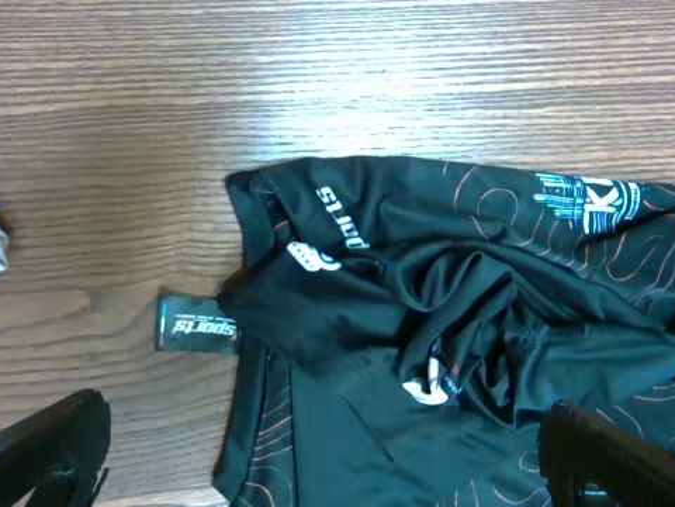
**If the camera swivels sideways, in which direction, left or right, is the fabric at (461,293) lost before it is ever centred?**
left

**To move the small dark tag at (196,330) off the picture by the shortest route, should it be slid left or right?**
left

